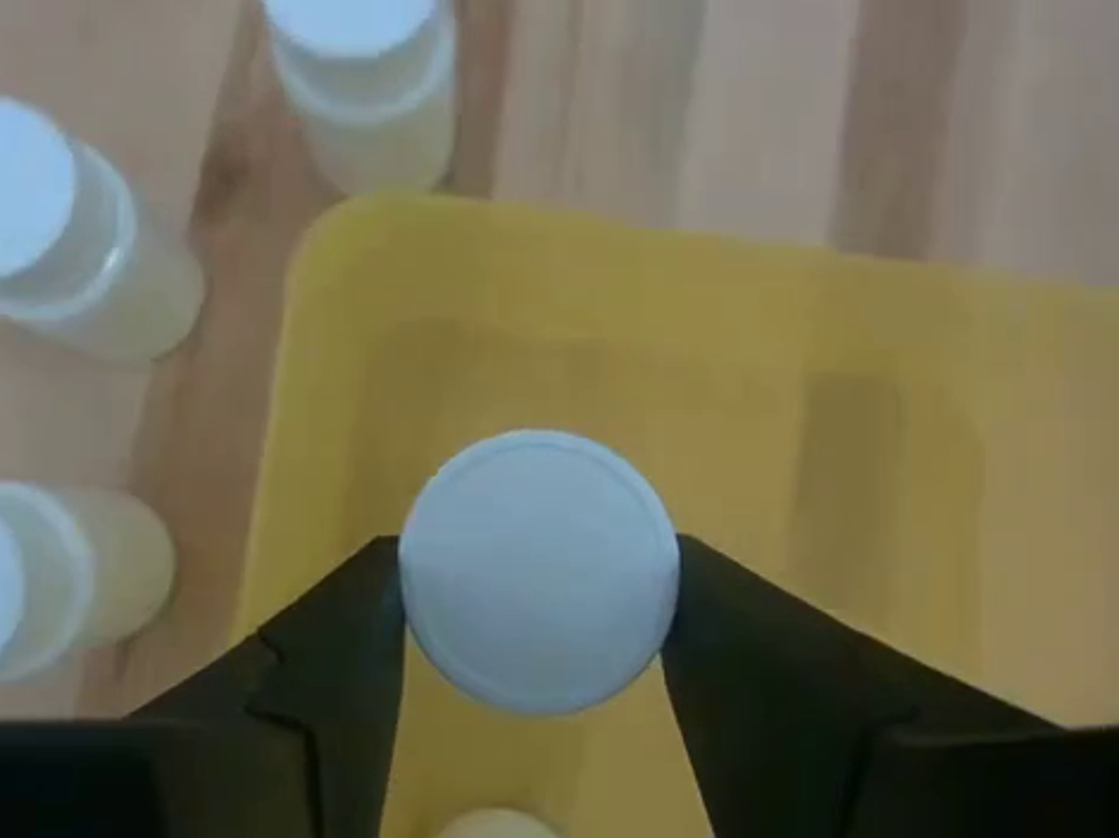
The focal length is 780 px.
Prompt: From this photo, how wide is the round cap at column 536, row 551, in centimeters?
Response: 3.4 centimeters

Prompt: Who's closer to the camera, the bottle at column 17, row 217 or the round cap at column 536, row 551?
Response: the round cap

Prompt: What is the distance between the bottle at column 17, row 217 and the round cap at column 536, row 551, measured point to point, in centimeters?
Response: 11.4 centimeters

